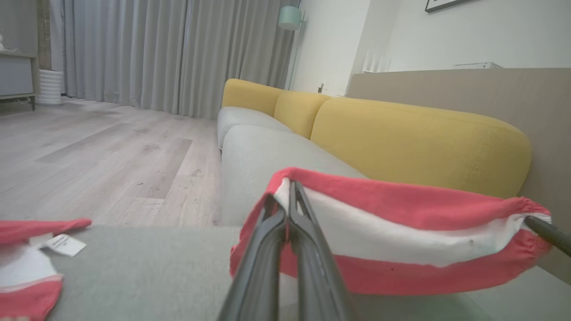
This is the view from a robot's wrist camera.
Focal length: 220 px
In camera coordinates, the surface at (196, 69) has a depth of 3.16 m.
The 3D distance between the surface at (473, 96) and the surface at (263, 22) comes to 3.18 m.
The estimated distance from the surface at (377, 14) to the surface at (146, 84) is 3.03 m.
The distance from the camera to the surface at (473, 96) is 0.89 m.
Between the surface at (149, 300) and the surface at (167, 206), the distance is 0.90 m.
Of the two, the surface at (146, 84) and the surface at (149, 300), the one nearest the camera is the surface at (149, 300).
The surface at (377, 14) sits 1.67 m from the camera.
